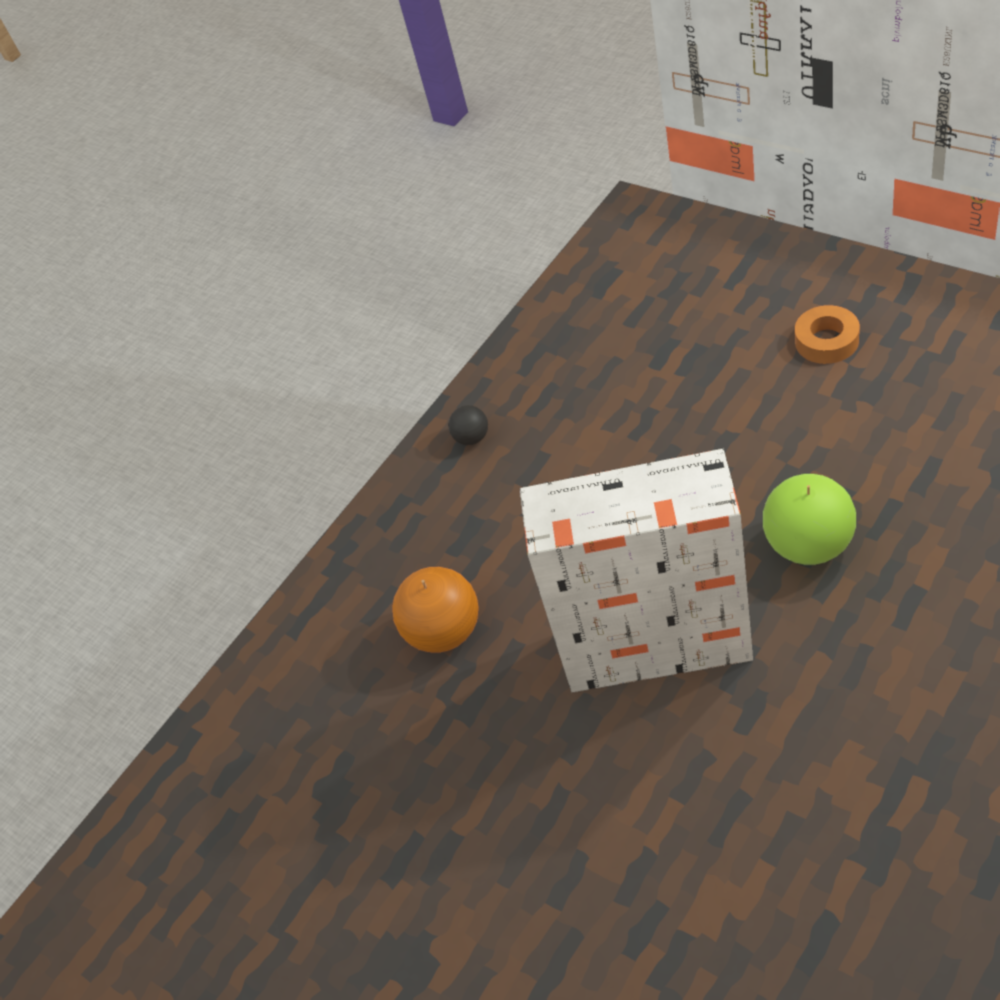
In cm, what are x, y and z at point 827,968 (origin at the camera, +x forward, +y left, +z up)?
(88.5, -23.2, -33.1)

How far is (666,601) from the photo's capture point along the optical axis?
96.5cm

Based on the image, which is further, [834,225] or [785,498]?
[834,225]

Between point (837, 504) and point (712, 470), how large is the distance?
0.597 ft

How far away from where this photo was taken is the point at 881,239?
4.817 feet

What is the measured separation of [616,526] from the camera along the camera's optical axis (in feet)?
2.959

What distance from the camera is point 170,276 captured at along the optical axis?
2.635m

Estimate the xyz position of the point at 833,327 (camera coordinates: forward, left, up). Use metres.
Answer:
(1.249, -0.333, 0.172)

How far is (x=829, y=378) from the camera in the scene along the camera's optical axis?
1215mm

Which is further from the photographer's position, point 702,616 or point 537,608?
point 537,608

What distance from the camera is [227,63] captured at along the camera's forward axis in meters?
3.115

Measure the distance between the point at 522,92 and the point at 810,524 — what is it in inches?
78.24

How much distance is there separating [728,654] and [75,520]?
5.091 feet

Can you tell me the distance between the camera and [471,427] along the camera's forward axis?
1227mm

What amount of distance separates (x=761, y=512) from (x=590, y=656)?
0.232m

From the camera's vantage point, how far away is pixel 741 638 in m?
1.016
